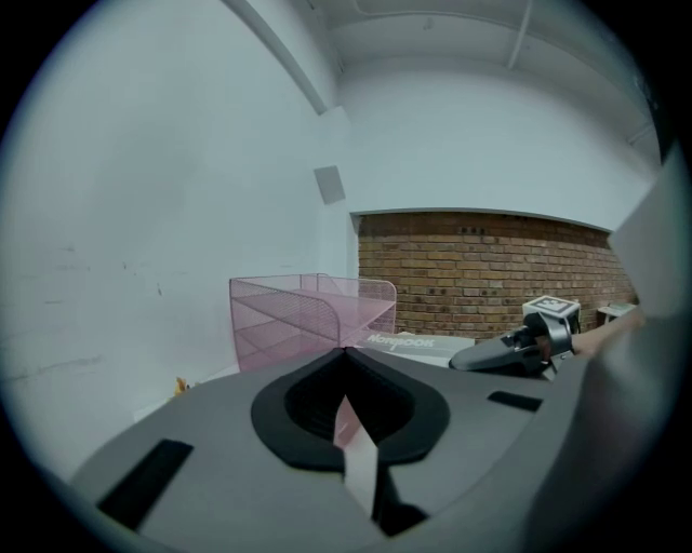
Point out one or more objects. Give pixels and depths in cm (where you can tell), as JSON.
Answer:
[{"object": "organizer", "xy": [307, 319], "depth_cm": 18.9}, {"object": "notebook", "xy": [416, 344]}]

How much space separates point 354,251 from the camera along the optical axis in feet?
3.489

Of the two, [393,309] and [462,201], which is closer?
[393,309]

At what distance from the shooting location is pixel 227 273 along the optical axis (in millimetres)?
413

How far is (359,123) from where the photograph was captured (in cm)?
89.4

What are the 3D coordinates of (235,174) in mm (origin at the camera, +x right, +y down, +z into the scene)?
(-338, -308, 400)

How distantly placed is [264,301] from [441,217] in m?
1.094

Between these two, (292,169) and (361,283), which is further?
(292,169)

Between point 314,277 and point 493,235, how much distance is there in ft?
3.691

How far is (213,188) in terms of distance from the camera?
345 millimetres

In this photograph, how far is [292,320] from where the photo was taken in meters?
0.206

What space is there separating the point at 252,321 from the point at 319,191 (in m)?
0.855

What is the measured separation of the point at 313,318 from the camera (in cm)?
18.4

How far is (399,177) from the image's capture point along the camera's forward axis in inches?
33.66

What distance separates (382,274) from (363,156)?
78.9 cm

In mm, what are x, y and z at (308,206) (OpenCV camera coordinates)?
(-190, -353, 807)

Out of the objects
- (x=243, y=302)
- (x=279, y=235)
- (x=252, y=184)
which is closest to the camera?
(x=243, y=302)

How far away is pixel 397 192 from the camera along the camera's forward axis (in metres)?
0.867
